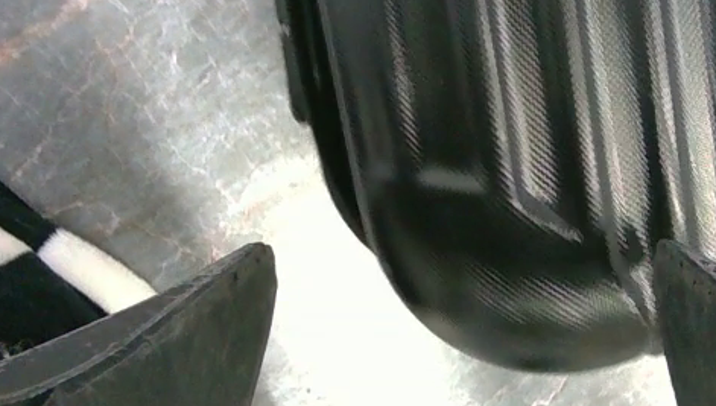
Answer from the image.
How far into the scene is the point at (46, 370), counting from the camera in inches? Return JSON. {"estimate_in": 3.4}
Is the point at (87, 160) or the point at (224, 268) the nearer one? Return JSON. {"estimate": "point at (224, 268)"}
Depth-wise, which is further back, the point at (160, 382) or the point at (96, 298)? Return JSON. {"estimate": "point at (96, 298)"}
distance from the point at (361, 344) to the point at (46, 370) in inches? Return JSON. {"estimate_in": 11.8}
